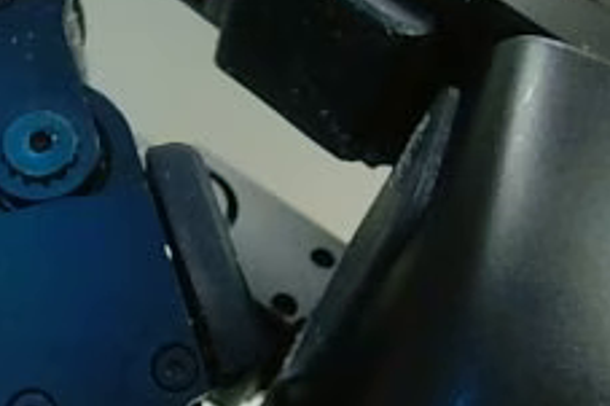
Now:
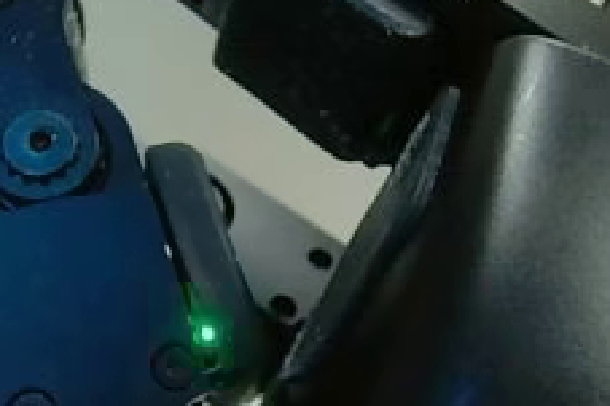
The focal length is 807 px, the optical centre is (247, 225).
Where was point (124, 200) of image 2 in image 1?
on the gripper
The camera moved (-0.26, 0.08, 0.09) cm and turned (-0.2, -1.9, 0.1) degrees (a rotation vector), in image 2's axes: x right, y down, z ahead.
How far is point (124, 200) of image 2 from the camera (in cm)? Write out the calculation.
In image 1: it moves with the camera, so can't triangulate
Depth by eye ≈ 7.5 cm
